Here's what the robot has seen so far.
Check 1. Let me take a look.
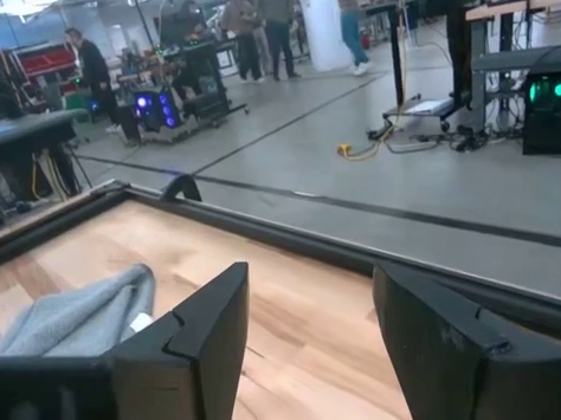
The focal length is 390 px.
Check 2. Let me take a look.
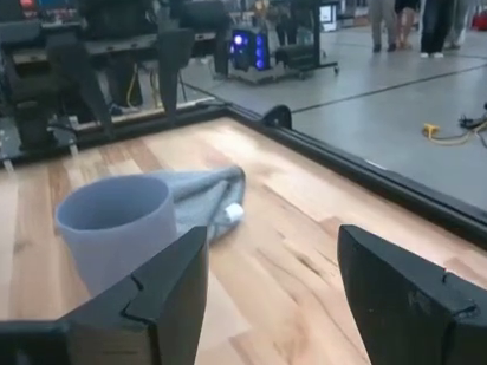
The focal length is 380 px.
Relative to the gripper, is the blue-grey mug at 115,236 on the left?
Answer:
Yes
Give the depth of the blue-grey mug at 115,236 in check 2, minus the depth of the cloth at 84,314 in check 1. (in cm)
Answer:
-14 centimetres
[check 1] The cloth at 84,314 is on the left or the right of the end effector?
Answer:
Left
